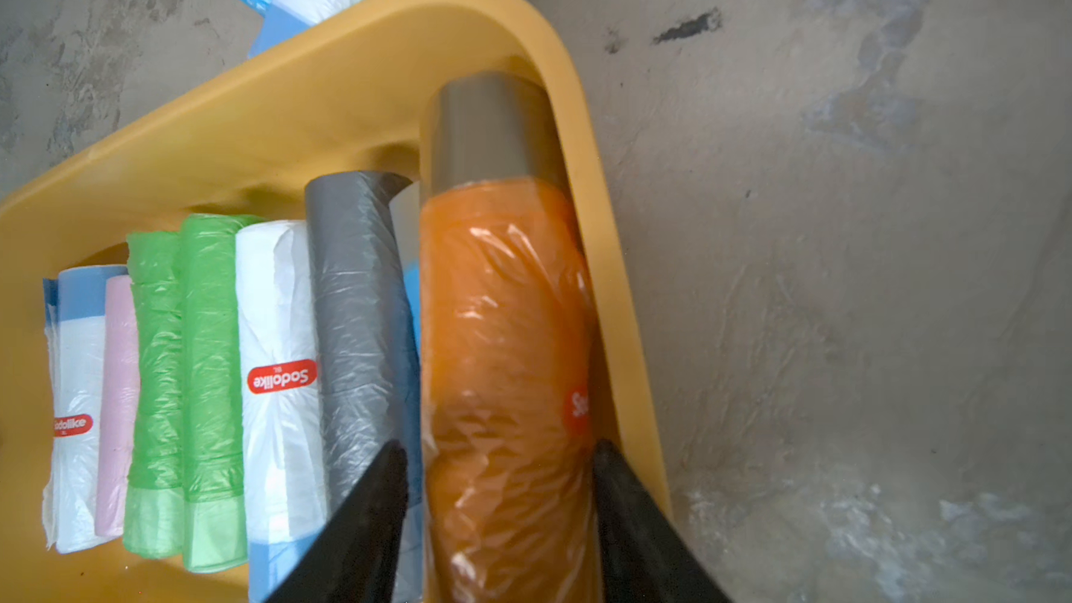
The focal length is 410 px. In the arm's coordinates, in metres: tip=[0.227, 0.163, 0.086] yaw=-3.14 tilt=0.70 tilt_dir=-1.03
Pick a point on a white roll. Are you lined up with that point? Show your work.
White roll: at (76, 294)
Where the gripper would land if lowered straight down: (499, 474)
Error right in the picture ≈ -0.282 m
Error up in the picture ≈ 0.037 m
Picture right, in the arm's axes = (cos(yaw), sin(yaw)) = (cos(-3.14), sin(-3.14)) = (-1.000, -0.002)
Picture up, in the arm's axes = (-sin(yaw), cos(yaw)) = (0.002, -1.000)
Move = error right × picture right + error up × picture up = -0.282 × (-1.000, -0.002) + 0.037 × (0.002, -1.000) = (0.282, -0.036) m
Goal = tip + move = (0.227, 0.163) + (0.282, -0.036) = (0.509, 0.127) m
Length of the move = √(0.282² + (-0.036)²) = 0.284 m
Lined up (within 0.02 m)? 0.284 ≥ 0.02, so no
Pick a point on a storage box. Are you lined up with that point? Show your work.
Storage box: at (321, 108)
Where the gripper would land if lowered straight down: (499, 474)
Error right in the picture ≈ -0.080 m
Error up in the picture ≈ 0.103 m
Picture right, in the arm's axes = (cos(yaw), sin(yaw)) = (cos(-3.14), sin(-3.14)) = (-1.000, -0.002)
Picture up, in the arm's axes = (-sin(yaw), cos(yaw)) = (0.002, -1.000)
Move = error right × picture right + error up × picture up = -0.080 × (-1.000, -0.002) + 0.103 × (0.002, -1.000) = (0.080, -0.103) m
Goal = tip + move = (0.227, 0.163) + (0.080, -0.103) = (0.307, 0.060) m
Length of the move = √(0.080² + (-0.103)²) = 0.130 m
Lined up (within 0.02 m)? 0.130 ≥ 0.02, so no
